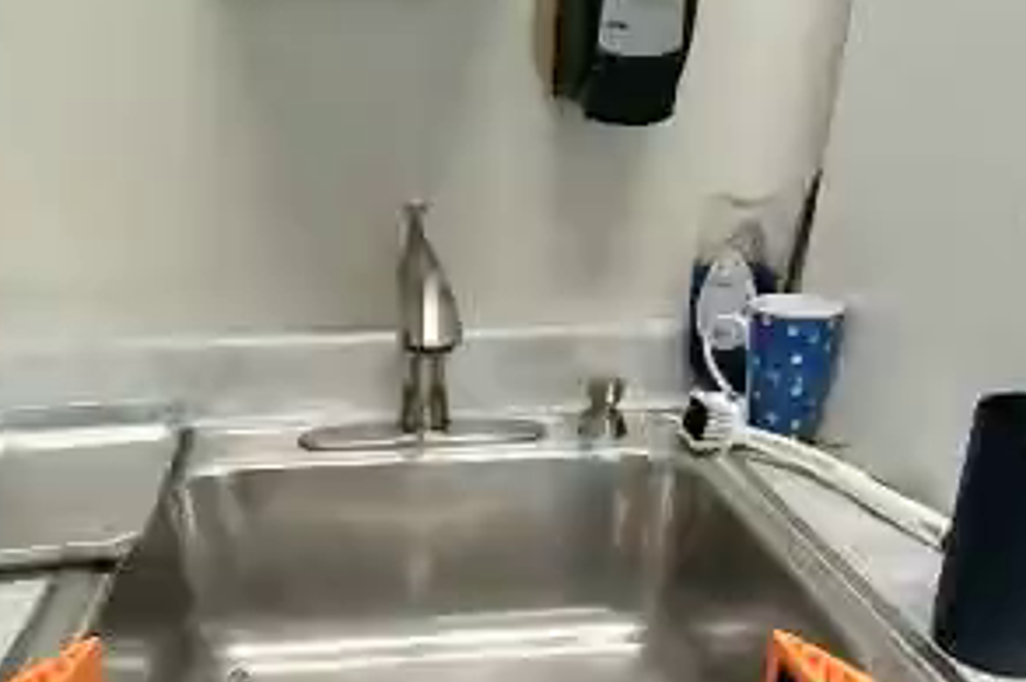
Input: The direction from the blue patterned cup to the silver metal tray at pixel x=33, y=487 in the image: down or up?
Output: down
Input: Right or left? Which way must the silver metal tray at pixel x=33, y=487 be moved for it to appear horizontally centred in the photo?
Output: right
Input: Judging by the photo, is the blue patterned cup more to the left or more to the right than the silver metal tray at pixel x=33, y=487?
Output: right
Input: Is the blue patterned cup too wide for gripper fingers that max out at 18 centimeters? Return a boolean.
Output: false
